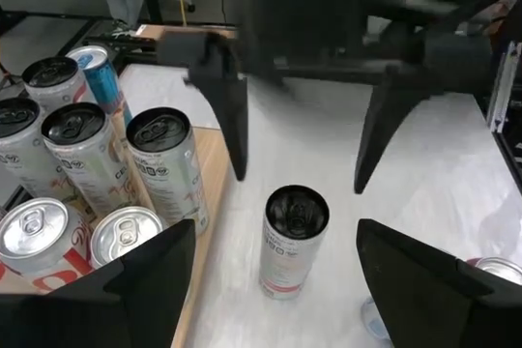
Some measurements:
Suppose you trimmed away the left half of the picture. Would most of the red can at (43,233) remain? no
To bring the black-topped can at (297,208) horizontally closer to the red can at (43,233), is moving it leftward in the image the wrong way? no
